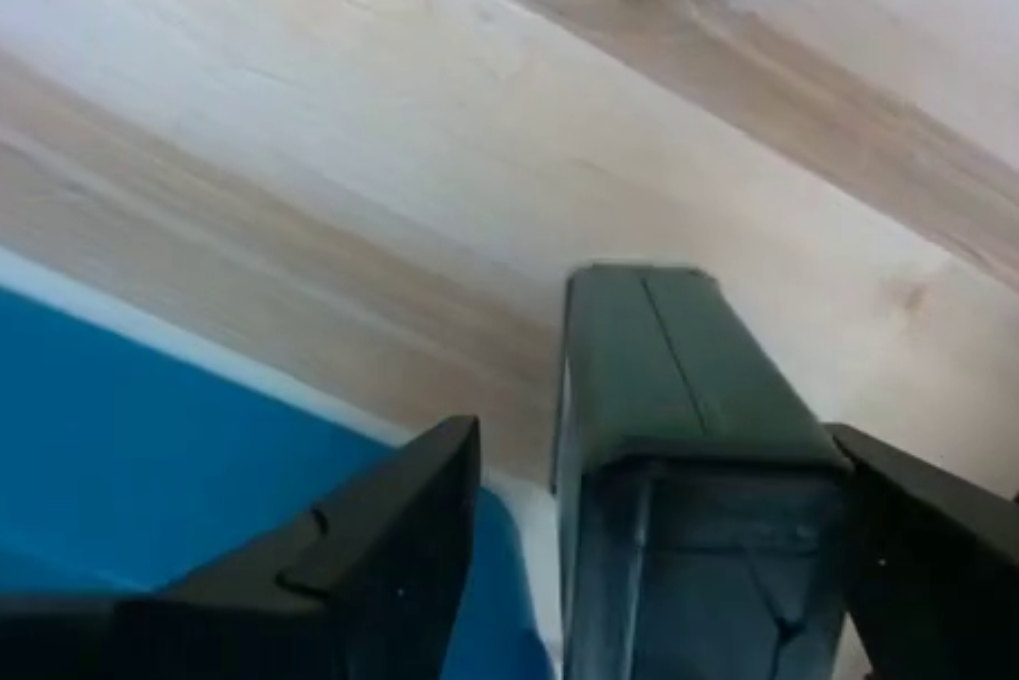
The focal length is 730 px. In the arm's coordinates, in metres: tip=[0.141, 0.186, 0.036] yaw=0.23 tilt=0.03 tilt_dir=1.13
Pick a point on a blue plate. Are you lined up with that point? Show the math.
Blue plate: pixel (66, 458)
Where the gripper would land: (651, 450)
Offset right in the picture ~ -0.095 m
Offset up in the picture ~ -0.007 m
Picture right, in the arm's axes = (cos(yaw), sin(yaw)) = (cos(0.23), sin(0.23)) = (0.974, 0.228)
Picture up, in the arm's axes = (-sin(yaw), cos(yaw)) = (-0.228, 0.974)
Move = offset right * picture right + offset up * picture up = -0.095 * (0.974, 0.228) + (-0.007) * (-0.228, 0.974) = (-0.091, -0.028) m
Target = tip + move = (0.141, 0.186) + (-0.091, -0.028) = (0.050, 0.158) m
Length of the move = sqrt((-0.091)**2 + (-0.028)**2) = 0.095 m
Lined up (within 0.02 m)? 0.095 >= 0.02, so no
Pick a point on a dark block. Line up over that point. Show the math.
Dark block: pixel (652, 369)
Where the gripper would land: (651, 450)
Offset right in the picture ~ -0.001 m
Offset up in the picture ~ 0.015 m
Picture right, in the arm's axes = (cos(yaw), sin(yaw)) = (cos(0.23), sin(0.23)) = (0.974, 0.228)
Picture up, in the arm's axes = (-sin(yaw), cos(yaw)) = (-0.228, 0.974)
Move = offset right * picture right + offset up * picture up = -0.001 * (0.974, 0.228) + 0.015 * (-0.228, 0.974) = (-0.004, 0.014) m
Target = tip + move = (0.141, 0.186) + (-0.004, 0.014) = (0.137, 0.200) m
Length of the move = sqrt((-0.004)**2 + 0.014**2) = 0.015 m
Already lined up (within 0.02 m)? 0.015 < 0.02, so yes
